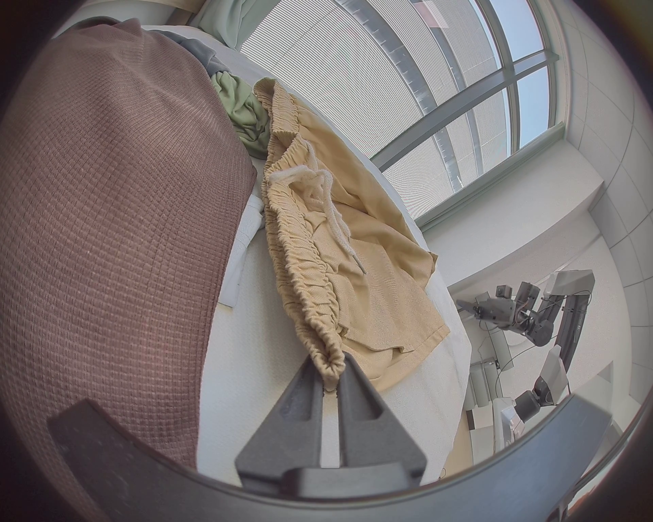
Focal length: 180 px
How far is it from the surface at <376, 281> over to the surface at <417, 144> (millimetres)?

1509 millimetres

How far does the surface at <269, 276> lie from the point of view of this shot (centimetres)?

11.3 centimetres

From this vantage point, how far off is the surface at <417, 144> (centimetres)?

116.3 centimetres

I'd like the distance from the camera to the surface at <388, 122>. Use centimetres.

110.6 centimetres

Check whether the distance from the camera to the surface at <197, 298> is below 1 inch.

No

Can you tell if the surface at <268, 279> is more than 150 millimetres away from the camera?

No

